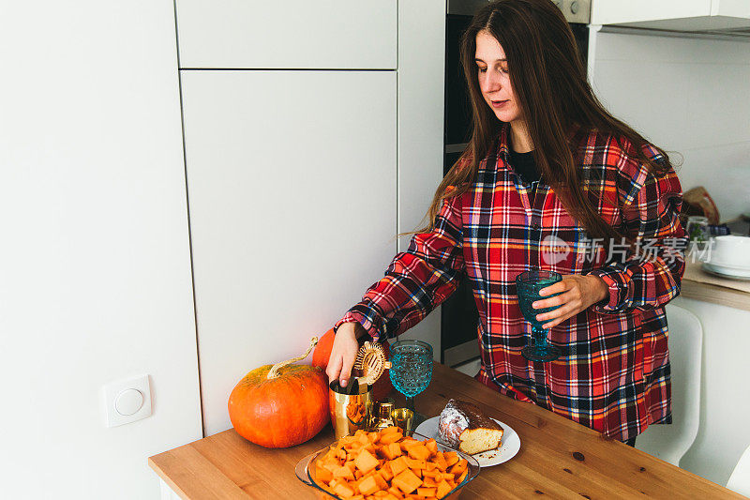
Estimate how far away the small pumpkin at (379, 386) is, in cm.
138.8
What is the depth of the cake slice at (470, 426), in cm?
118.3
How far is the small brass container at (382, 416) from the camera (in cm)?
123.2
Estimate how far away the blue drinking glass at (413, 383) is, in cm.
125.9
